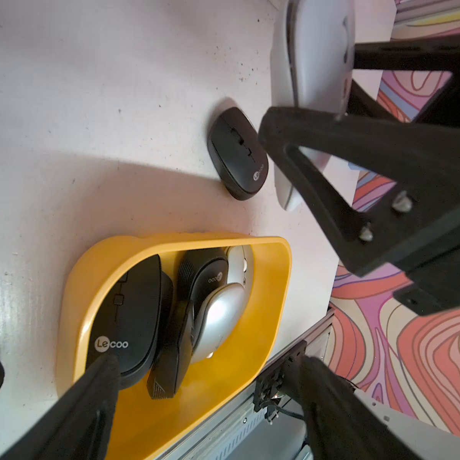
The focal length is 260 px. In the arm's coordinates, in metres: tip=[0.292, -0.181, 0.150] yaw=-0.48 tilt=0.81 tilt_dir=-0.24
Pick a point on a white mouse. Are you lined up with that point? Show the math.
White mouse: at (315, 59)
Spot straight below the gripper: (72, 260)
Error right in the image ≈ 0.071 m
Error up in the image ≈ 0.109 m
Image right, in the arm's axes = (cos(yaw), sin(yaw)) = (cos(-0.48), sin(-0.48)) = (0.887, -0.462)
Image up, in the arm's axes = (-sin(yaw), cos(yaw)) = (0.462, 0.887)
Move = error right × image right + error up × image up = 0.071 × (0.887, -0.462) + 0.109 × (0.462, 0.887) = (0.113, 0.064) m
Target = tip + move = (0.292, -0.181) + (0.113, 0.064) = (0.405, -0.117) m
Length of the move = √(0.113² + 0.064²) = 0.130 m
Lined up (within 0.02 m)? 0.130 ≥ 0.02, so no
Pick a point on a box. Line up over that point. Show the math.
Box: at (271, 311)
Spot straight below the gripper: (72, 260)
Error right in the image ≈ 0.205 m
Error up in the image ≈ -0.115 m
Image right, in the arm's axes = (cos(yaw), sin(yaw)) = (cos(-0.48), sin(-0.48)) = (0.887, -0.462)
Image up, in the arm's axes = (-sin(yaw), cos(yaw)) = (0.462, 0.887)
Move = error right × image right + error up × image up = 0.205 × (0.887, -0.462) + (-0.115) × (0.462, 0.887) = (0.129, -0.197) m
Target = tip + move = (0.292, -0.181) + (0.129, -0.197) = (0.421, -0.378) m
Length of the move = √(0.129² + (-0.197)²) = 0.235 m
Lined up to begin with (within 0.02 m)? 0.235 ≥ 0.02, so no
